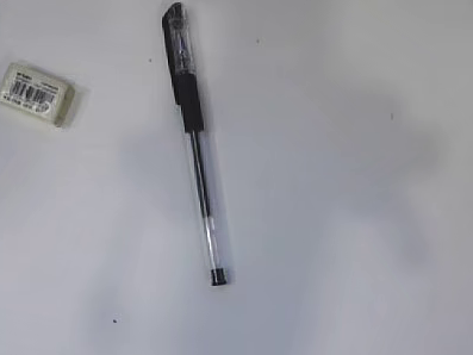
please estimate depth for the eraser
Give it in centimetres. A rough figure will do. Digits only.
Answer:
31
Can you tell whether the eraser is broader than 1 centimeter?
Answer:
Yep
